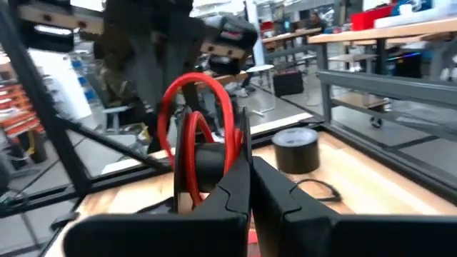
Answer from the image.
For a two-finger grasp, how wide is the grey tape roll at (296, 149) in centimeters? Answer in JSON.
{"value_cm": 9.6}
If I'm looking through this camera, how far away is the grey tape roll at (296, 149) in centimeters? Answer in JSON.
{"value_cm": 50.9}
